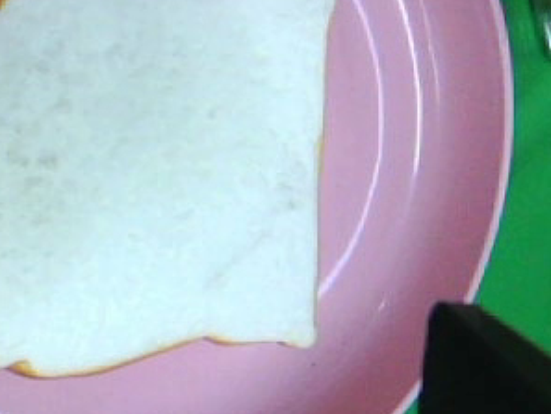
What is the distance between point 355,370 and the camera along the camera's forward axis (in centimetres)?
29.5

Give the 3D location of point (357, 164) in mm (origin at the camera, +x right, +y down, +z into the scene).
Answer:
(25, -14, 293)

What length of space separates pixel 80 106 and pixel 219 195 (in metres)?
0.05

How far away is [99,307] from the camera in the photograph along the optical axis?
0.762ft

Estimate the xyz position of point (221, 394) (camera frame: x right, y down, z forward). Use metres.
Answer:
(-0.016, 0.056, 0.280)

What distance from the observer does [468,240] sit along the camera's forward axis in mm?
297

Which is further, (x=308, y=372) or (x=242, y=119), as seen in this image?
(x=308, y=372)

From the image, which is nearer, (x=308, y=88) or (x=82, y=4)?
(x=82, y=4)

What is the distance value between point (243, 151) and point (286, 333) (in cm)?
6.1

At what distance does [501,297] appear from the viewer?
0.35 meters

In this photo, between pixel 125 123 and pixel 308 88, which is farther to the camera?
pixel 308 88

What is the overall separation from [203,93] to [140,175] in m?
0.03

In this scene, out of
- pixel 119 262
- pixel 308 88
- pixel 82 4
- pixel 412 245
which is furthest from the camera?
pixel 412 245

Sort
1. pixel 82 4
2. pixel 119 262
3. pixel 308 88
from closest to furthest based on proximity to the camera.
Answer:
pixel 82 4 → pixel 119 262 → pixel 308 88

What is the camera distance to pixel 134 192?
0.749 ft

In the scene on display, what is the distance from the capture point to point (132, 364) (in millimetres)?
262

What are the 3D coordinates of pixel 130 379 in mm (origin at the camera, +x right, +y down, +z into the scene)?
(-41, 49, 262)

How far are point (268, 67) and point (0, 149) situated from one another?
75mm

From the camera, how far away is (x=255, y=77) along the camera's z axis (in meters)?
0.24

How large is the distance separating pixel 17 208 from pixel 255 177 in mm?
64

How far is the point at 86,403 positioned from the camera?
0.26 meters

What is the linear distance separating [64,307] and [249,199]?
0.186 feet

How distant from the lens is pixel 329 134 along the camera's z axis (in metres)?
0.28
